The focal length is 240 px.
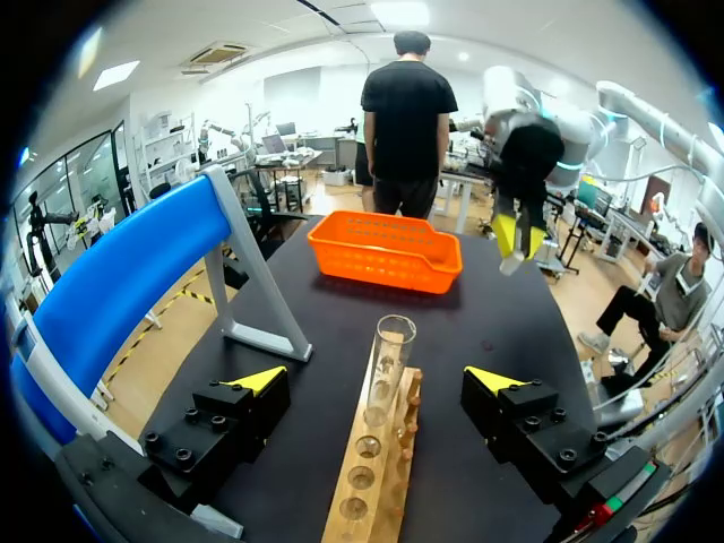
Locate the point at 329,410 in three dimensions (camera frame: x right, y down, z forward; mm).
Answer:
(-56, 162, 274)

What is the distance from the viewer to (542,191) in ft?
0.712

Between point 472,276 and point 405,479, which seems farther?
point 472,276

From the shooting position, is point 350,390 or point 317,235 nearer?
point 350,390

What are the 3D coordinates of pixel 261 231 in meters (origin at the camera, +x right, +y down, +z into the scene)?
(-0.673, -0.313, 1.316)

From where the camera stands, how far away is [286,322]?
0.291 meters

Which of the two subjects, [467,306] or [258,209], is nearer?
[467,306]

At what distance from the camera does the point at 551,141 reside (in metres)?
0.163

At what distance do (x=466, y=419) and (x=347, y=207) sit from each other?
9.146 ft

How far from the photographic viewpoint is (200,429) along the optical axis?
0.047 meters

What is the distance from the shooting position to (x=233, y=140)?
1.921 metres

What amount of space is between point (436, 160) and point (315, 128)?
194.50 inches

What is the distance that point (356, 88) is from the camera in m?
3.834

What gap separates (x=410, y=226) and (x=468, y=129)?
1.363m

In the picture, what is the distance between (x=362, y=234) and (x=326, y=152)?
5011mm

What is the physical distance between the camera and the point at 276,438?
233 mm

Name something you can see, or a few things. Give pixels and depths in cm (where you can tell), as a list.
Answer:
- test tube (390, 354)
- orange bin (385, 252): 41.2 cm

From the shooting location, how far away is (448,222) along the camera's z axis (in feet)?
8.975
